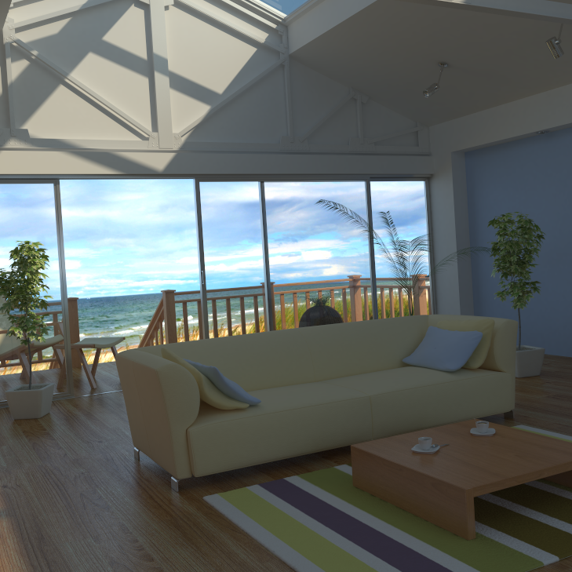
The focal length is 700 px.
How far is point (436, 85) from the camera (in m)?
6.541
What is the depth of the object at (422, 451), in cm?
319.3
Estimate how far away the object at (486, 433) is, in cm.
342.2
